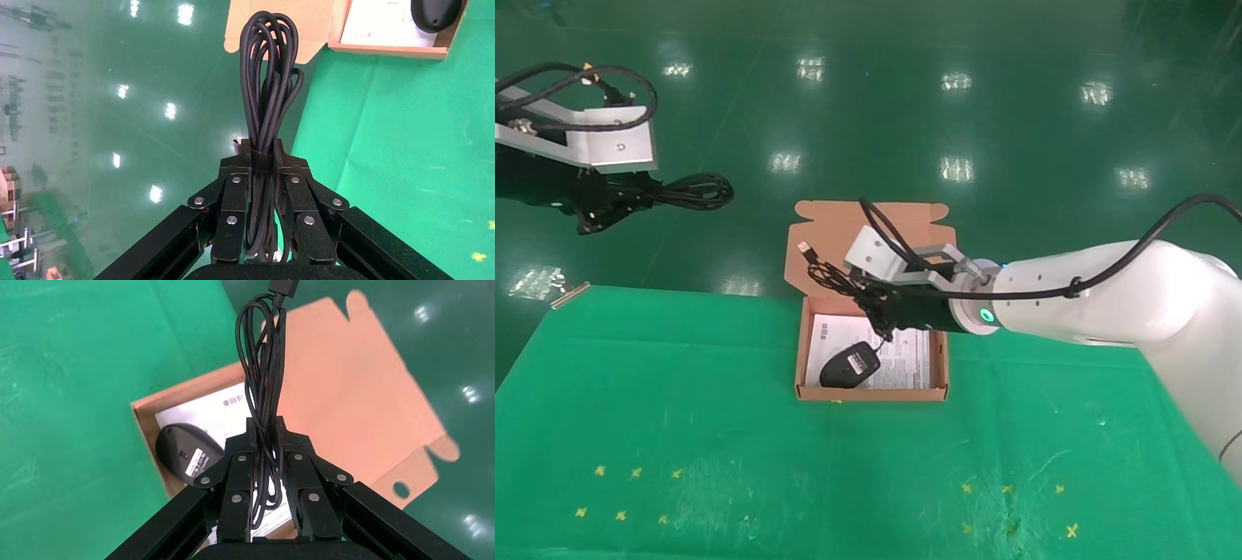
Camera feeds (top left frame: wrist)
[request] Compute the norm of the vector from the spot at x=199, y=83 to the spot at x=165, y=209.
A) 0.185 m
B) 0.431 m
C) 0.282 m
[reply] B
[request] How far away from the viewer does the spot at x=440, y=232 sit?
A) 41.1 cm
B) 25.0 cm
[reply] A
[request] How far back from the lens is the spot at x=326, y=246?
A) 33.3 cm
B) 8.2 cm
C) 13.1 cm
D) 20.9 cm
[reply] B
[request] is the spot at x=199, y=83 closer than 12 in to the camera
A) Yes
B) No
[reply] B
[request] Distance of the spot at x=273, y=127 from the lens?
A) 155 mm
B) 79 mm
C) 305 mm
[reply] A
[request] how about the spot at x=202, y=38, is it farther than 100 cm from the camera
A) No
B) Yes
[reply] A
